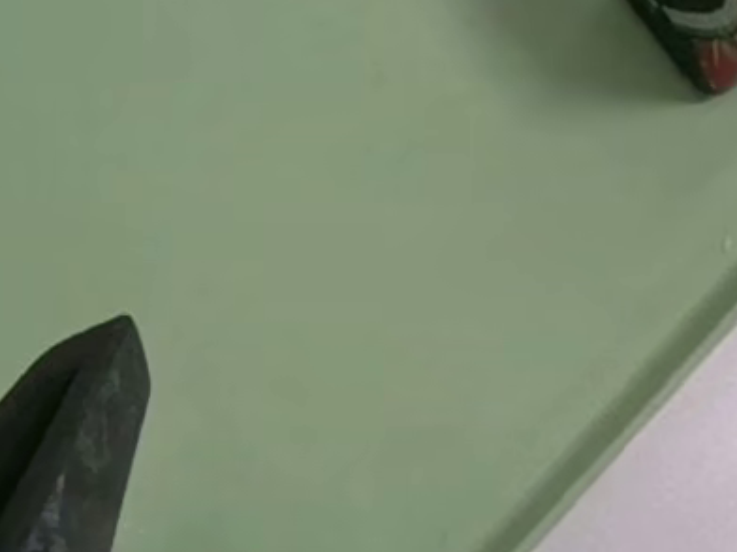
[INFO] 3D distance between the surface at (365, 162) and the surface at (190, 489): 8.7cm
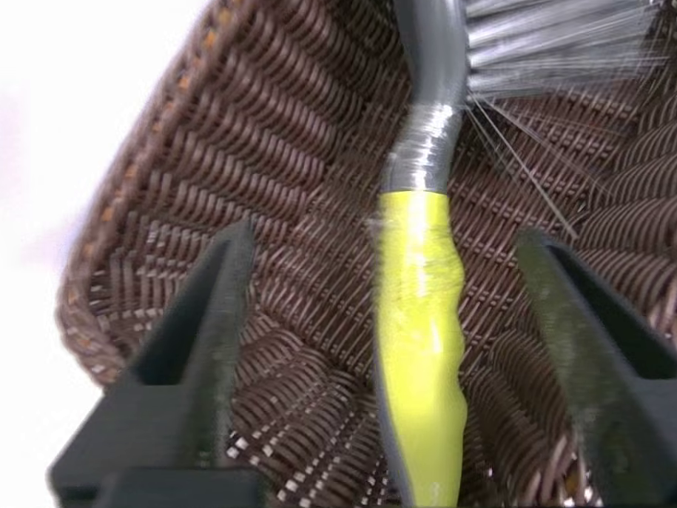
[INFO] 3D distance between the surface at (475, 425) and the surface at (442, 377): 5.8cm
